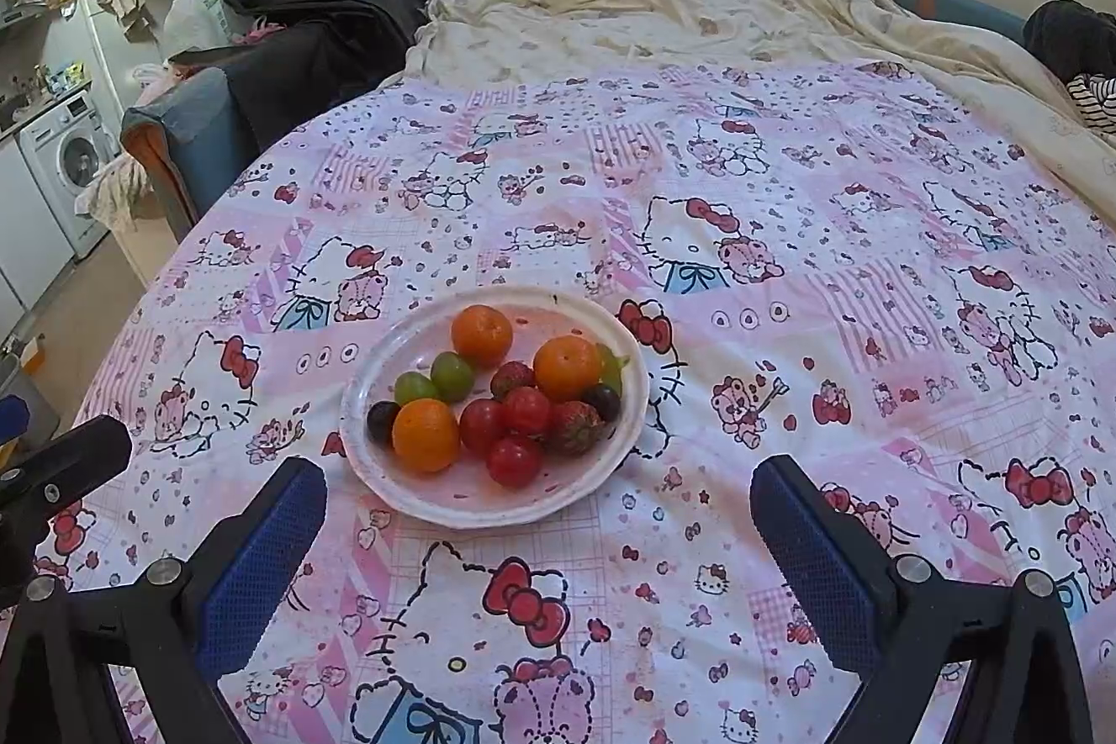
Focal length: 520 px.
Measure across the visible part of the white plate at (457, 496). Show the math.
True span ≈ 19.4 cm
Edge pixels: (344, 449), (644, 366)
Apparent span = √((644 − 344)² + (449 − 366)²) = 311 px
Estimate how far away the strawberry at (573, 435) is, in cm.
30.3
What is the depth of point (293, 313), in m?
0.405
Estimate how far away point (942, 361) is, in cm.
27.1
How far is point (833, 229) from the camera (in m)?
0.402
